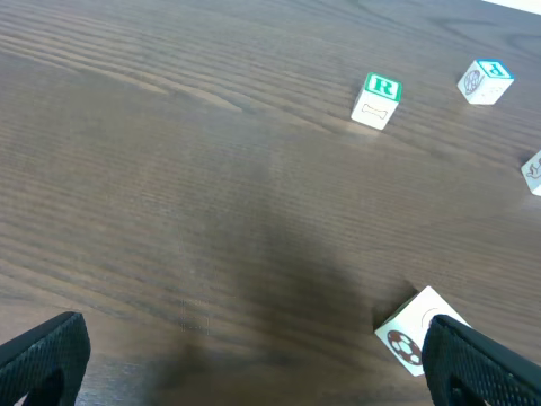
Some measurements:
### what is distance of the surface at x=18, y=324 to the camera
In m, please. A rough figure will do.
About 0.18m

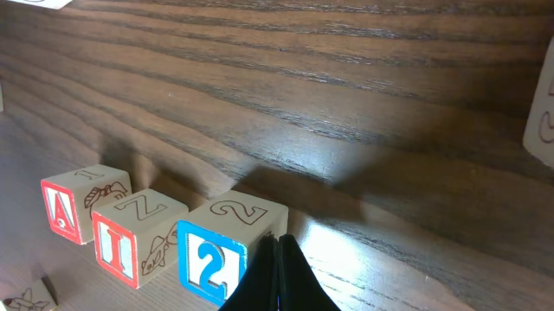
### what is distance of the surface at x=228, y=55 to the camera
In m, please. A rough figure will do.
About 0.11m

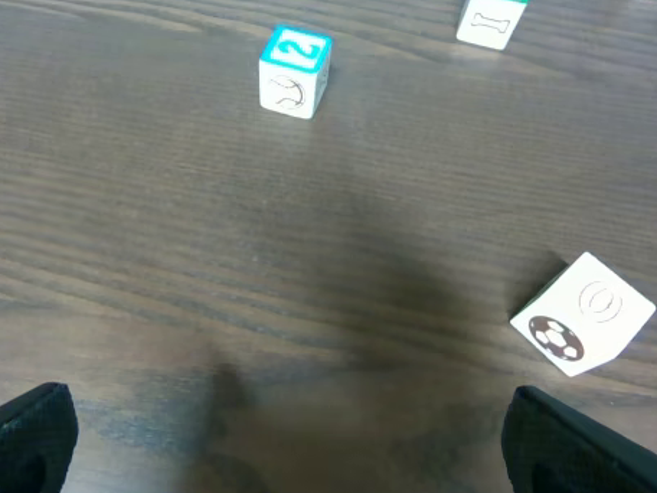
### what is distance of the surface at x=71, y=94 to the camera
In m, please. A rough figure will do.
About 0.24m

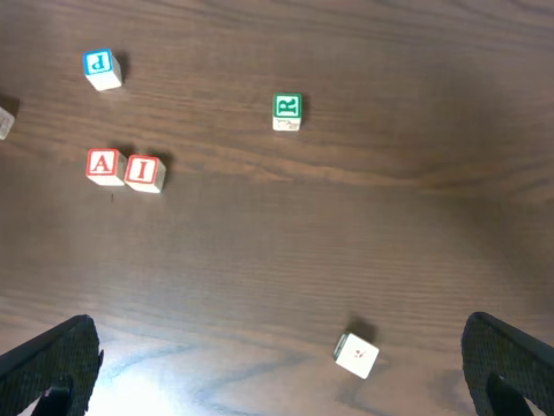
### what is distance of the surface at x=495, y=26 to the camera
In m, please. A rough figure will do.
About 0.47m

